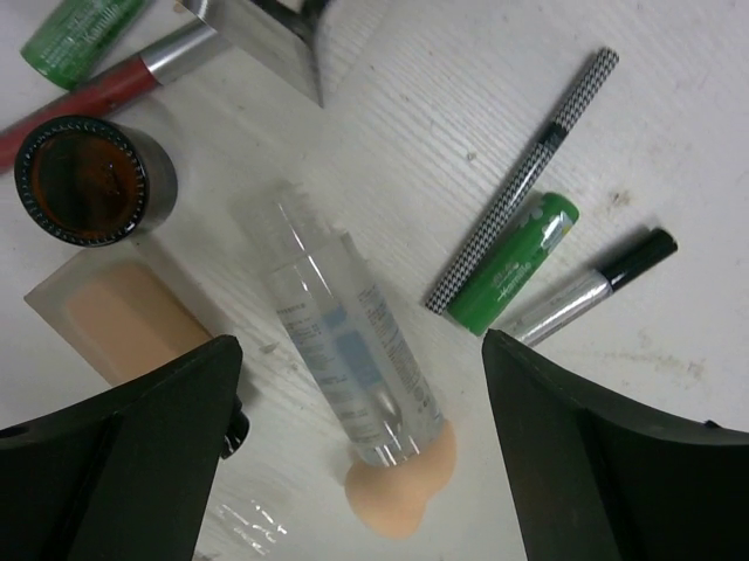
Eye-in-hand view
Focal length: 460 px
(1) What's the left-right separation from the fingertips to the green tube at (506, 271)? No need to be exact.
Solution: 6cm right.
